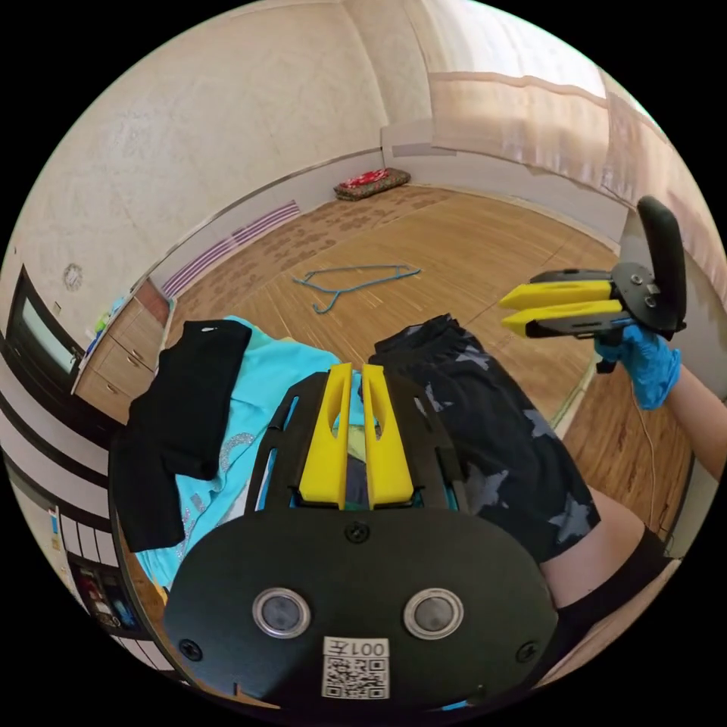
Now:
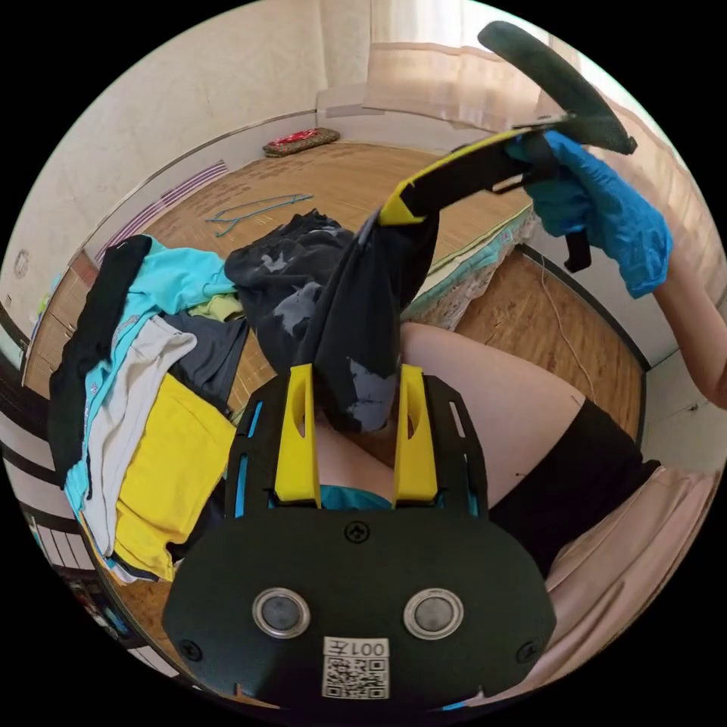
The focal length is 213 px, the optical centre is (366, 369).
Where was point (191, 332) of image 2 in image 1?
hidden
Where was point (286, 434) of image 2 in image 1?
moved
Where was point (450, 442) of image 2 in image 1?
on the gripper
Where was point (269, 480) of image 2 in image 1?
on the gripper
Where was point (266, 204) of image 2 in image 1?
[367, 275]
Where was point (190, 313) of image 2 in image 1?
hidden
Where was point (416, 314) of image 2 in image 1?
hidden
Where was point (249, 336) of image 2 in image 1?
hidden
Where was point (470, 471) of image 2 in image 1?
on the gripper
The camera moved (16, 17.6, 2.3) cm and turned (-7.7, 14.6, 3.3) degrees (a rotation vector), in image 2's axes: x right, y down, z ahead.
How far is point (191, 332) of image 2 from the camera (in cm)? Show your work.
In image 1: hidden, so can't triangulate
Depth ≈ 28.1 cm
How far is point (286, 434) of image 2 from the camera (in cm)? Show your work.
In image 1: it moved, so can't triangulate
Depth ≈ 7.8 cm
